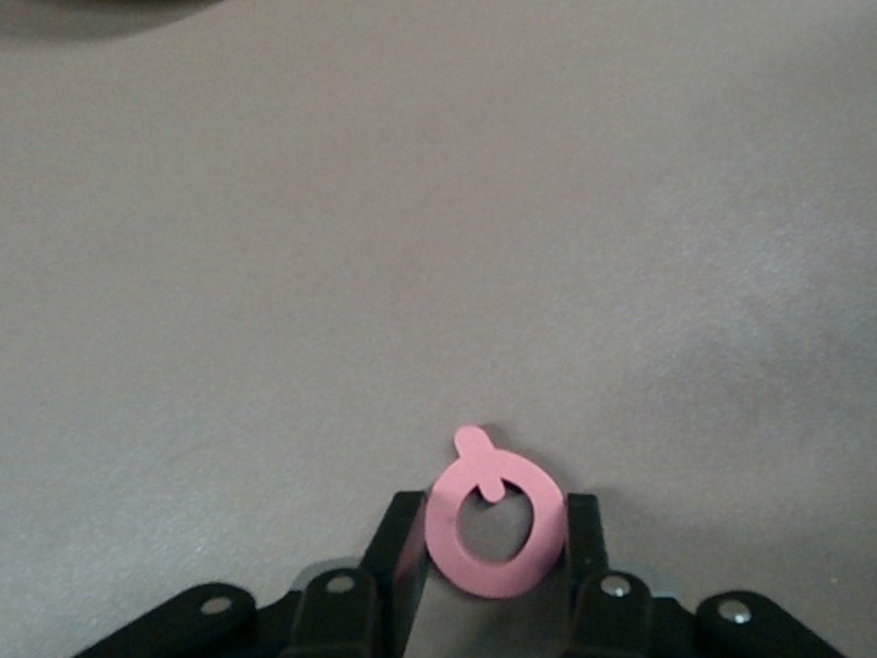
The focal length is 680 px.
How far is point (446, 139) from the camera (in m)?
0.186
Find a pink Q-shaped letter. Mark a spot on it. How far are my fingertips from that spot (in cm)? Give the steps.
Where the fingertips would meet: at (494, 554), depth ≈ 16.4 cm
Pink Q-shaped letter: at (483, 465), depth ≈ 16.0 cm
Ahead = object depth - fingertip depth = 16.0 - 16.4 = -0.4 cm
Right of the fingertips ≈ -0.2 cm
Down from the fingertips ≈ -2.3 cm
Straight-line distance = sqrt(ahead^2 + right^2 + down^2) = sqrt((-0.4)^2 + (-0.2)^2 + (-2.3)^2) = 2.3 cm
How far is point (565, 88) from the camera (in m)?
0.188
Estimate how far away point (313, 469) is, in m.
0.165
